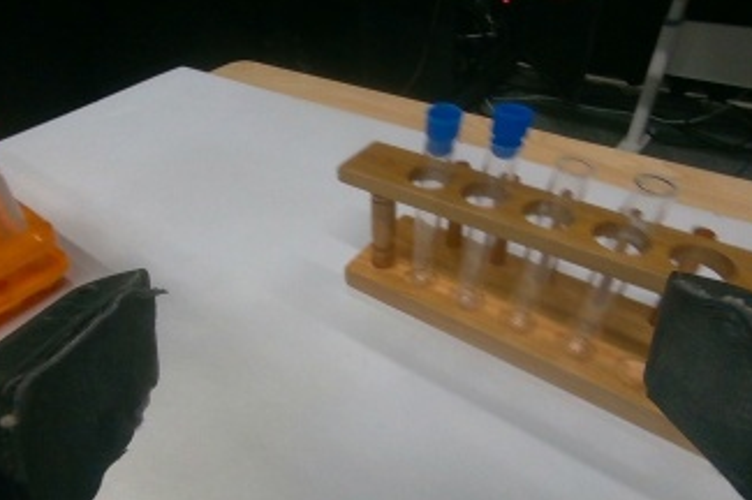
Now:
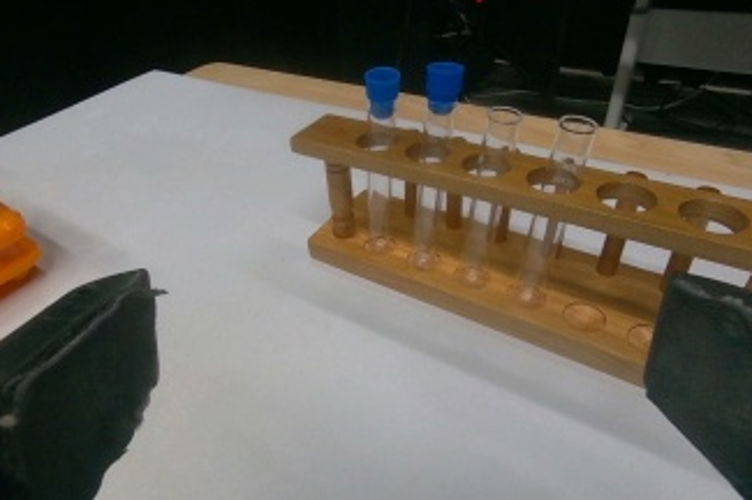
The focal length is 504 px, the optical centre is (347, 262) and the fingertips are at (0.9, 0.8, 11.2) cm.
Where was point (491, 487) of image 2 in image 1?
out of view
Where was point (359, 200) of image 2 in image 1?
[400, 226]
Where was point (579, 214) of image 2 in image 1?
[650, 277]
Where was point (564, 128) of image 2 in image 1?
[639, 185]
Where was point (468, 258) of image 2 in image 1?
[517, 300]
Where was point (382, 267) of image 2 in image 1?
[423, 302]
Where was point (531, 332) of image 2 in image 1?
[581, 386]
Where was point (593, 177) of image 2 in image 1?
[664, 237]
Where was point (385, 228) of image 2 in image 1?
[428, 260]
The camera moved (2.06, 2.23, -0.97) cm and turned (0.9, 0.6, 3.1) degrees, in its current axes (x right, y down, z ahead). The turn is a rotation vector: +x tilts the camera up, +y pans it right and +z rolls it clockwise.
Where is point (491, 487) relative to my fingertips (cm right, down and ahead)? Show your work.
Same point in image 1: out of view, so can't triangulate
Depth ≈ 20.3 cm
Right of the camera = (x − centre x) × depth ÷ focal length = (491 − 347) × 20.3 ÷ 504 = 5.8 cm
Down from the camera = (y − centre y) × depth ÷ focal length = (487 − 262) × 20.3 ÷ 504 = 9.1 cm
From the fingertips = (right, down, depth) − fingertips = (5.8, 9.1, 20.3) − (0.9, 0.8, 11.2) = (4.9, 8.3, 9.1) cm
Between the fingers? no
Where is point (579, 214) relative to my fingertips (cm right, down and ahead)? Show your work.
Same point in image 1: (650, 277)
Lens distortion: small
Corrected for the turn = (650, 277) rotated by (-0.9, -0.6, -3.1) degrees = (644, 269)
Shift in x = 644 − 579 = 65 px
Pixels from centre = 644 − 347 = 297 px
Depth = (focal length × move right − pixels from centre × move ahead) ÷ shift = (504 × 2.06 − 297 × (-0.97)) ÷ 65 = (1038.24 − (-288.09)) ÷ 65 = 1326.33 ÷ 65 = 20.4 cm
Right of the camera = (x − centre x) × depth ÷ focal length = (579 − 347) × 20.4 ÷ 504 = 9.4 cm
Down from the camera = (y − centre y) × depth ÷ focal length = (214 − 262) × 20.4 ÷ 504 = -1.9 cm
From the fingertips = (right, down, depth) − fingertips = (9.4, -1.9, 20.4) − (0.9, 0.8, 11.2) = (8.5, -2.7, 9.2) cm
Between the fingers? no
